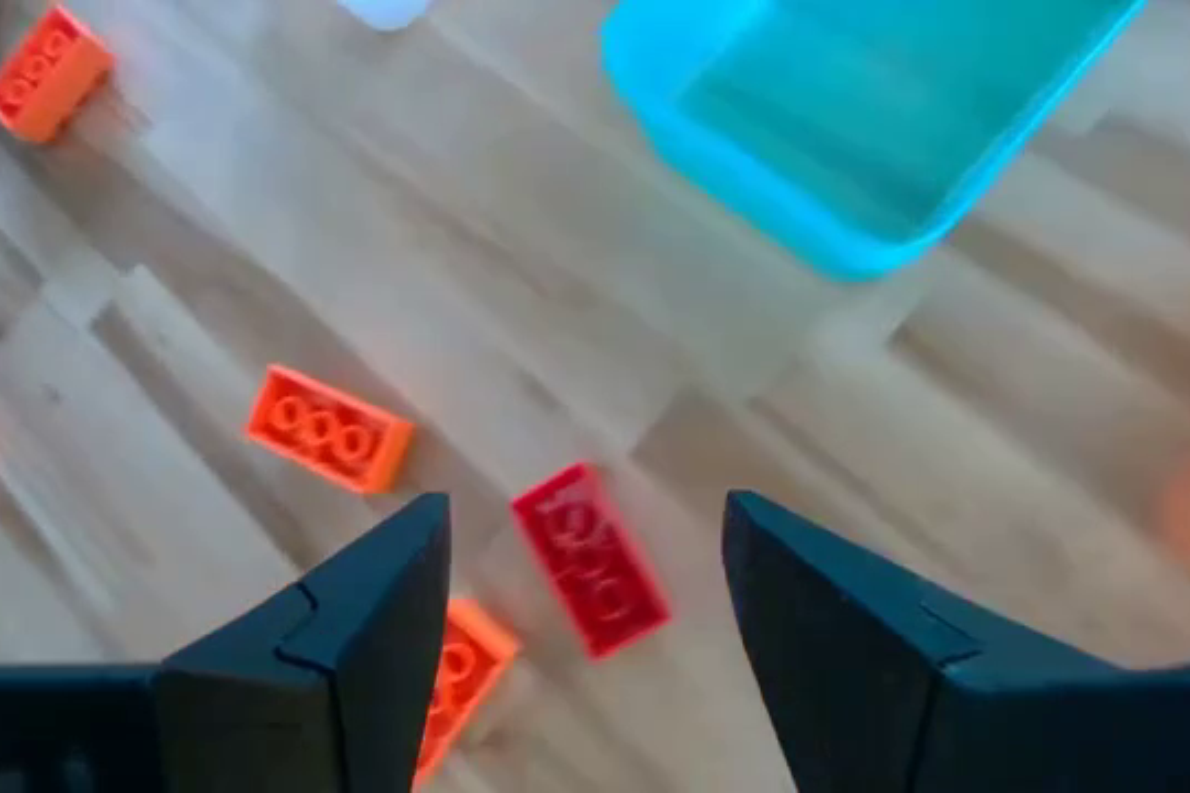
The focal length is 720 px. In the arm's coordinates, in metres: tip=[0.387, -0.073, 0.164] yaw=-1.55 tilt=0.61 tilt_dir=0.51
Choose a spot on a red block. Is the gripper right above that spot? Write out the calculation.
Red block: pixel (596, 578)
Where the gripper would land: (700, 522)
Gap right in the image ~ -0.035 m
Gap up in the image ~ -0.020 m
Image right, in the arm's axes = (cos(yaw), sin(yaw)) = (cos(-1.55), sin(-1.55)) = (0.021, -1.000)
Image up, in the arm's axes = (-sin(yaw), cos(yaw)) = (1.000, 0.021)
Move = gap right * image right + gap up * image up = -0.035 * (0.021, -1.000) + (-0.020) * (1.000, 0.021) = (-0.021, 0.035) m
Goal = tip + move = (0.387, -0.073) + (-0.021, 0.035) = (0.366, -0.038) m
Distance to move = sqrt((-0.021)**2 + 0.035**2) = 0.041 m
Lined up (within 0.02 m)? 0.041 >= 0.02, so no
